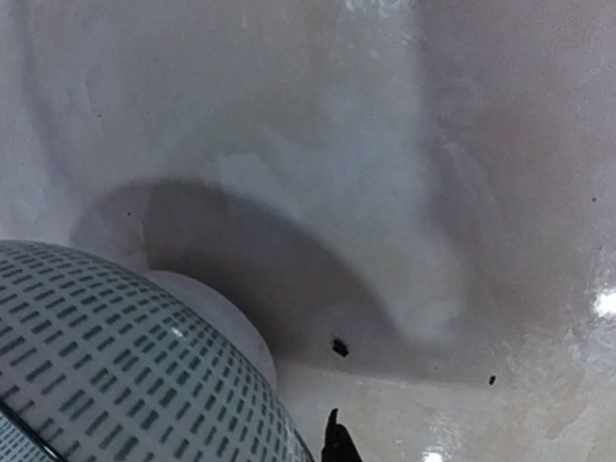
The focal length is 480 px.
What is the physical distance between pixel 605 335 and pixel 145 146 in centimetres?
10.7

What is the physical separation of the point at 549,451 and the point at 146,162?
11.9cm

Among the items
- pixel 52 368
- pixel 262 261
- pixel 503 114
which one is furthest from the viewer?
pixel 262 261

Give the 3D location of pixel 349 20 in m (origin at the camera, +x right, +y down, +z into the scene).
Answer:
(0.007, -0.035, 0.075)

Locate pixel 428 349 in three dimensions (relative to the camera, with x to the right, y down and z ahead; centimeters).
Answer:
(2.6, 2.5, 9.8)

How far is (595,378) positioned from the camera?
8.6cm

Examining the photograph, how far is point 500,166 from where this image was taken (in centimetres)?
7.7

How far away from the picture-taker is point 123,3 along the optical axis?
3.52 inches

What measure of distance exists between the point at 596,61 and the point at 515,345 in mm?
57

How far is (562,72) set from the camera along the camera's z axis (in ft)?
0.217

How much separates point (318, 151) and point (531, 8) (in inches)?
1.81

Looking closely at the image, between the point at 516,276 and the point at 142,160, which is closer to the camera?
the point at 516,276

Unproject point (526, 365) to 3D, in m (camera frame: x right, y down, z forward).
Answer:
(0.046, 0.029, 0.091)

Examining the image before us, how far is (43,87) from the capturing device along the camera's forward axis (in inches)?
4.27

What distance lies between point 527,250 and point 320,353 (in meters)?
0.053

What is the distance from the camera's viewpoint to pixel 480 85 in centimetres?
7.2

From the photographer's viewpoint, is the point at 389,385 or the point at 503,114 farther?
the point at 389,385

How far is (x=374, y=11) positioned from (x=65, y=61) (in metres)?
0.077

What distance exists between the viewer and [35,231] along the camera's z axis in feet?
0.445

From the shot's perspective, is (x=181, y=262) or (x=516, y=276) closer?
(x=516, y=276)

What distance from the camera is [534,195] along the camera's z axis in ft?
0.251

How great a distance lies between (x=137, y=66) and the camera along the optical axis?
0.095 metres

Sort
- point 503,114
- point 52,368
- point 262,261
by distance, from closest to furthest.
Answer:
point 52,368 → point 503,114 → point 262,261
